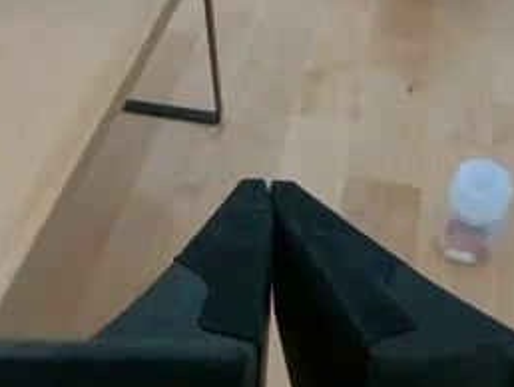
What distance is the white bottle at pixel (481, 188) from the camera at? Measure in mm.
348
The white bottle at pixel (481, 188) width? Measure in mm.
31
